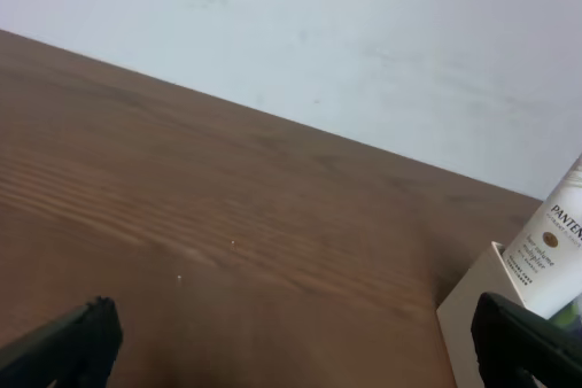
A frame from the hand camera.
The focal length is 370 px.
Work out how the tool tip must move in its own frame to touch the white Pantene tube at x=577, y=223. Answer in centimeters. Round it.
right by 19 / down by 6 / forward by 14
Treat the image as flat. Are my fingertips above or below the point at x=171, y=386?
above
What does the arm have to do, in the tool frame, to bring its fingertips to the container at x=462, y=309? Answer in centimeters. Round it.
right by 15 / down by 16 / forward by 16
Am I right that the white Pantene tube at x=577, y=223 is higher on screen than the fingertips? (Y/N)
Y
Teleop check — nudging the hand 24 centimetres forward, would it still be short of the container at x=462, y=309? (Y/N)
N
